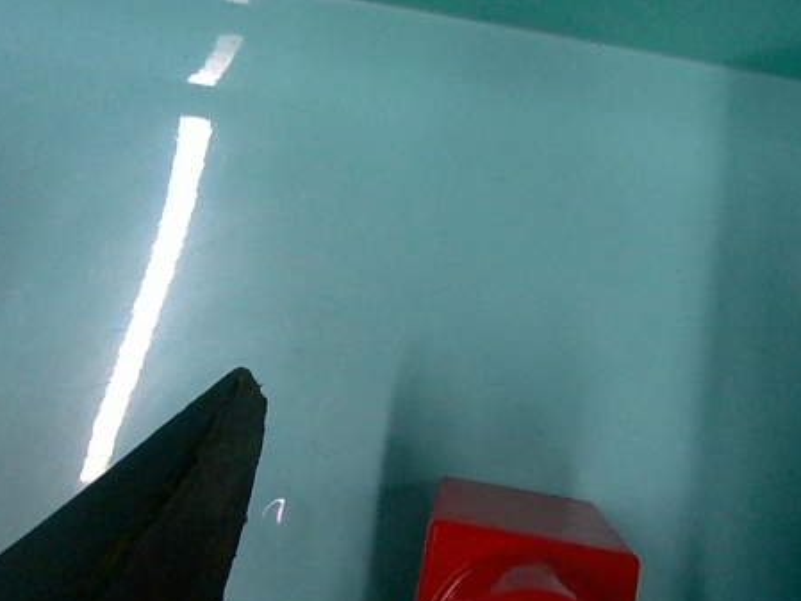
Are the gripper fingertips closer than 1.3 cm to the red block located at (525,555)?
no
